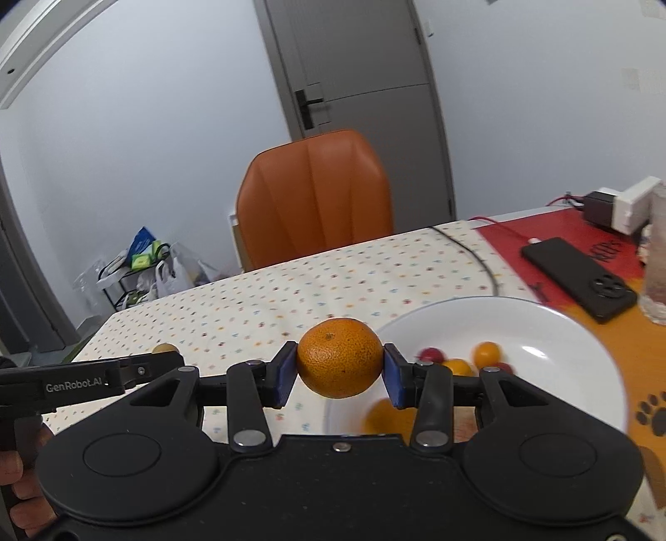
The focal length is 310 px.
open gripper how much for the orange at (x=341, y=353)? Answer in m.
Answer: 0.036 m
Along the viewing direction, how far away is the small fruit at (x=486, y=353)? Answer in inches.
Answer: 8.5 in
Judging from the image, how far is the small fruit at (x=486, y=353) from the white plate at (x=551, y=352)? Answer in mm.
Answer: 58 mm
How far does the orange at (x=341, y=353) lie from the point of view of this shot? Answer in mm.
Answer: 121 mm
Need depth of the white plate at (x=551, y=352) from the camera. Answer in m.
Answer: 0.201 m
